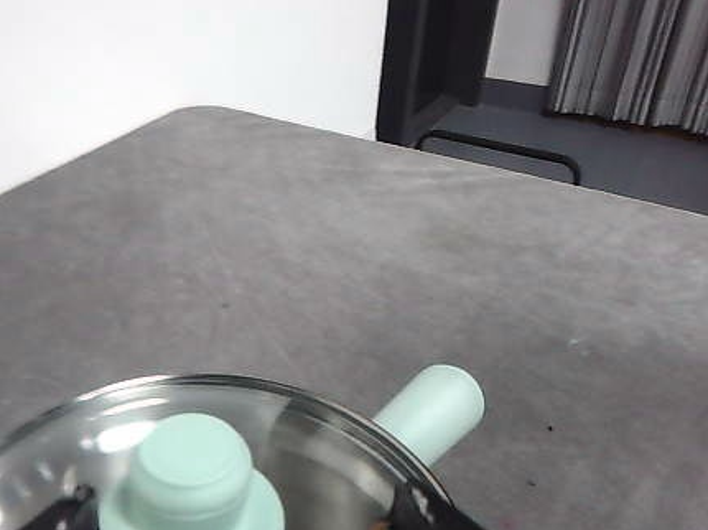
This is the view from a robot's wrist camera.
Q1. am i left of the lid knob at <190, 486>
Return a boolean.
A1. False

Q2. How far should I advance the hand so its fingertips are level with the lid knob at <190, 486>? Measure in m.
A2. Approx. 0.041 meters.

